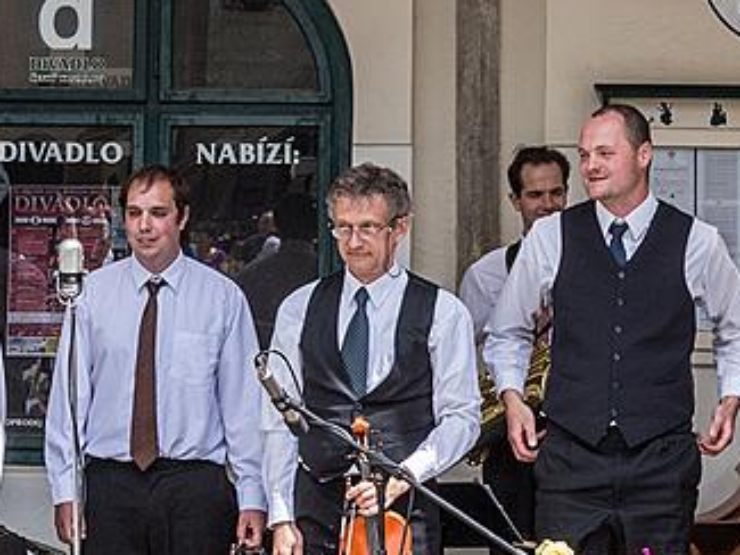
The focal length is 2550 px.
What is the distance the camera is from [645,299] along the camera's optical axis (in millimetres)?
7667

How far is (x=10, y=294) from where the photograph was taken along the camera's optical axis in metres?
9.91

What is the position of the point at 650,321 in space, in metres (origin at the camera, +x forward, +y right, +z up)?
(7.65, 0.83, -0.13)

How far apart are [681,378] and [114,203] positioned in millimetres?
2975

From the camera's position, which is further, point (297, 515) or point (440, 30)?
point (440, 30)

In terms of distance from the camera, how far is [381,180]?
7466mm

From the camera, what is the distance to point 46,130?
9.90 m

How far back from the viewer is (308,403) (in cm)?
755

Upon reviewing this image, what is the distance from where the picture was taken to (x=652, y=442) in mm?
7604

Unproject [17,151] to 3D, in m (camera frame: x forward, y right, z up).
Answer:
(9.90, -1.37, 0.49)

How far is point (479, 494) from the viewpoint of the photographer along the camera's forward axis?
351 inches

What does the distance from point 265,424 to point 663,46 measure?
2.84m

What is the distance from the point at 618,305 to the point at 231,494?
132cm

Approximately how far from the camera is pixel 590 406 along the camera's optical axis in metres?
7.61

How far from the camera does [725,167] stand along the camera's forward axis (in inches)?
384

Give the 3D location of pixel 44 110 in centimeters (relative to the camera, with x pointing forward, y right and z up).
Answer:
(988, -126, 65)

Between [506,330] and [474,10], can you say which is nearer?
[506,330]

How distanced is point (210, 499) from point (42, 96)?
2585 millimetres

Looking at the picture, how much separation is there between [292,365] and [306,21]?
257cm

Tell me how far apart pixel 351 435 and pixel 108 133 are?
3.03 metres
